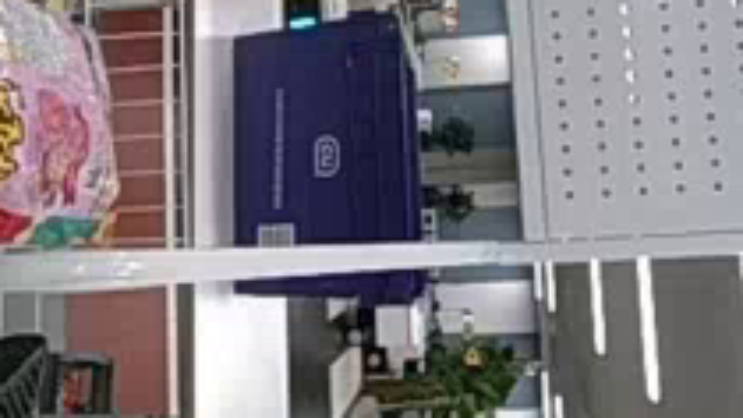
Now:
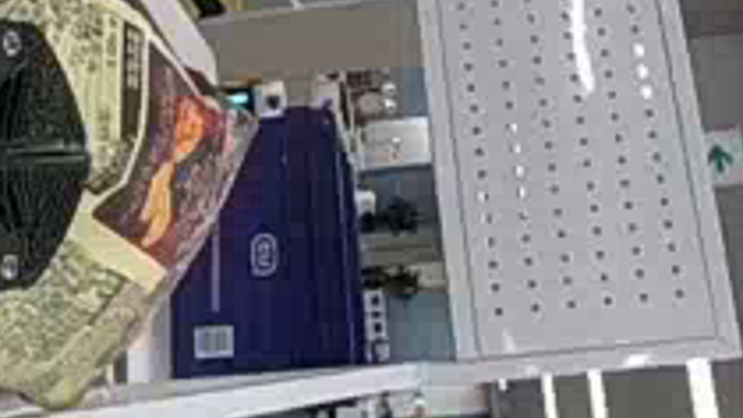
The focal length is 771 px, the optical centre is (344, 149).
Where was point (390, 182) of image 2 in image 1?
[447, 102]
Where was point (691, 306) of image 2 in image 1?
out of view
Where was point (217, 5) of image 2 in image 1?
out of view
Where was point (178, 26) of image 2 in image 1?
out of view
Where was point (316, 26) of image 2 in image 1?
out of view
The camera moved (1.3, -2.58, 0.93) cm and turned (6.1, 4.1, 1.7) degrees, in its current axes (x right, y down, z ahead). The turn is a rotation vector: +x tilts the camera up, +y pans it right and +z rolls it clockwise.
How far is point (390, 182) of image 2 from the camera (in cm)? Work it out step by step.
In image 1: (447, 102)
Lens distortion: small
Without the rotation = (447, 102) rotated by (-6.1, -4.1, -1.7) degrees = (391, 182)
Parallax in x = 391 − 390 = 1 px, too small to triangulate
Depth ≈ 1375.9 cm
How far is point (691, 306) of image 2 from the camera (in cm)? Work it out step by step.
In image 1: out of view, so can't triangulate
Depth ≈ 52.2 cm
